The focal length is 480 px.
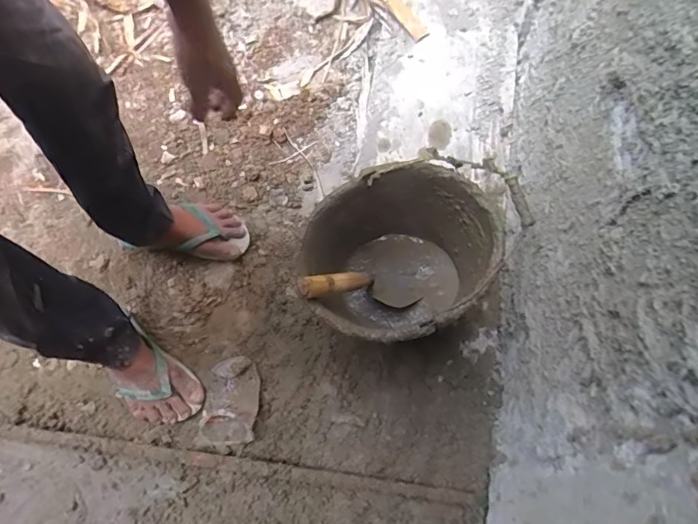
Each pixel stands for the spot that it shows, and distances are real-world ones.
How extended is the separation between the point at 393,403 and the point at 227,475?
11.85 inches

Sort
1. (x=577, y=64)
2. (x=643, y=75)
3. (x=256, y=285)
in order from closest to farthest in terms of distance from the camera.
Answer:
(x=643, y=75) → (x=577, y=64) → (x=256, y=285)

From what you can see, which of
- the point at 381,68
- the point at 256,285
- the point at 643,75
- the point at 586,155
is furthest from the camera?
the point at 381,68

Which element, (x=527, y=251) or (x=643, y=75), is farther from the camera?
(x=527, y=251)

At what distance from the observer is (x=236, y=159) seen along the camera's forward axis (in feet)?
3.596

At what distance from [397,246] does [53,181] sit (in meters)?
0.782

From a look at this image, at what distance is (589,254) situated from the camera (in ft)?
1.746

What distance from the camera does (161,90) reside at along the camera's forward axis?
3.752ft

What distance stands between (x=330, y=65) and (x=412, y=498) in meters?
0.950

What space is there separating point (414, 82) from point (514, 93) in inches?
8.71

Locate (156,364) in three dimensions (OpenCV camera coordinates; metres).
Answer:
(-0.357, 0.191, 0.889)

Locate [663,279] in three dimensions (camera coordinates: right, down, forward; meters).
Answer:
(0.253, 0.014, 0.385)

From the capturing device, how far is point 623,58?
1.705 feet

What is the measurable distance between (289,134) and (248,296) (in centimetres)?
39.3

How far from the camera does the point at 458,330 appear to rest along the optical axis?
86.2 centimetres

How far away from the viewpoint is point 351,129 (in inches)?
42.54

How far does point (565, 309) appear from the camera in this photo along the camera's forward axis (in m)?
0.581

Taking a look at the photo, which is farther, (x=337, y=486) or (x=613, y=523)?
(x=337, y=486)

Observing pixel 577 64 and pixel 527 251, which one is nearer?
pixel 577 64

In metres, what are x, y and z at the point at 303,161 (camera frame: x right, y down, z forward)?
(-0.104, -0.229, 1.089)

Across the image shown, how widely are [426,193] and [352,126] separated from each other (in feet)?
1.348

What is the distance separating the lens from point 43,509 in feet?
2.608

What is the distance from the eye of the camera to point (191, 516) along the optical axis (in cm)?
78.2
